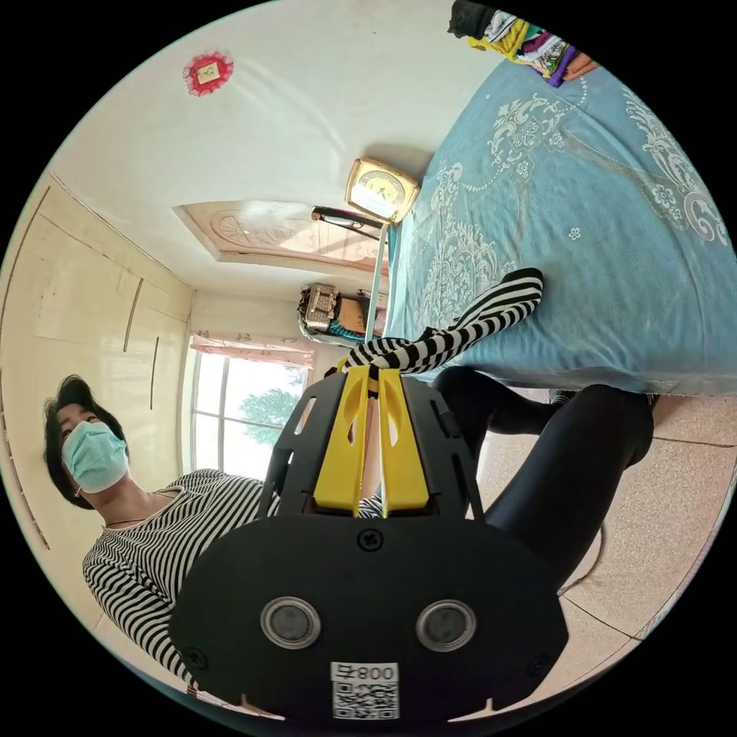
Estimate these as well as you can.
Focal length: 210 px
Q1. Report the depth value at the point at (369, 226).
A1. 157.5 cm

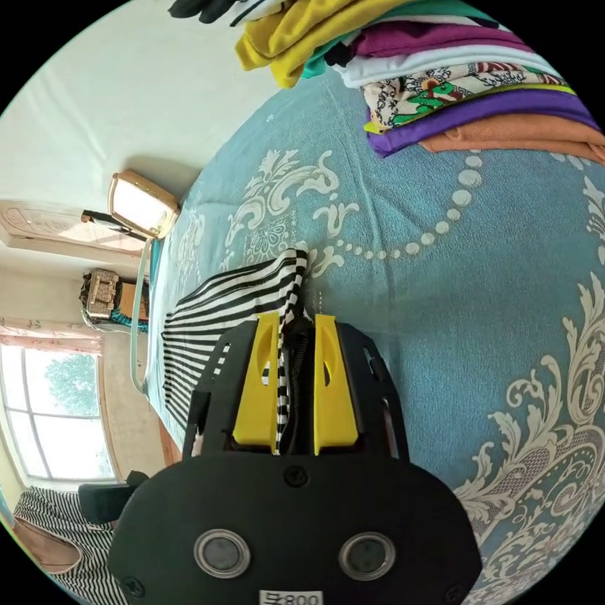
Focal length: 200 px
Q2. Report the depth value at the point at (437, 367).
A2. 13.7 cm

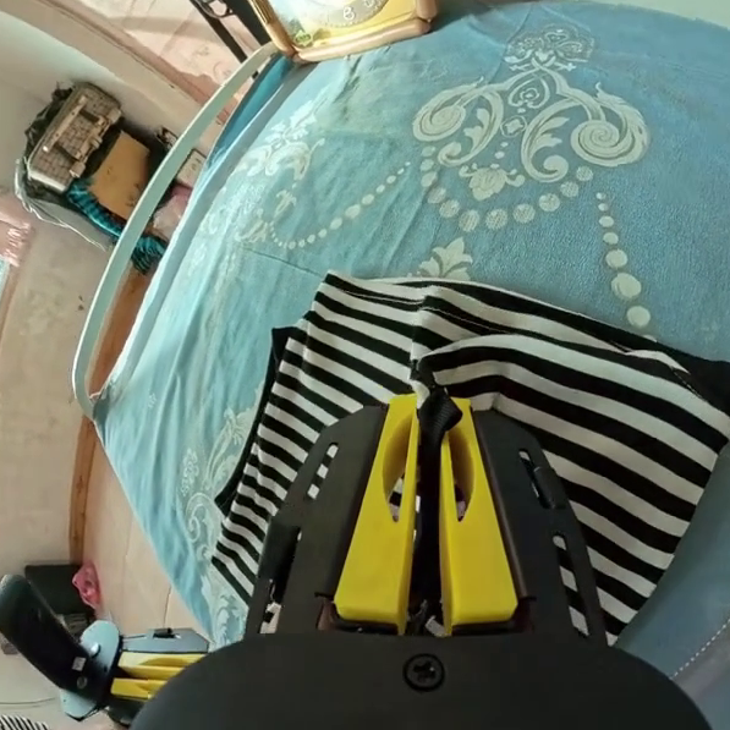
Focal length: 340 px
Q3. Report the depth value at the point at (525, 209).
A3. 28.0 cm

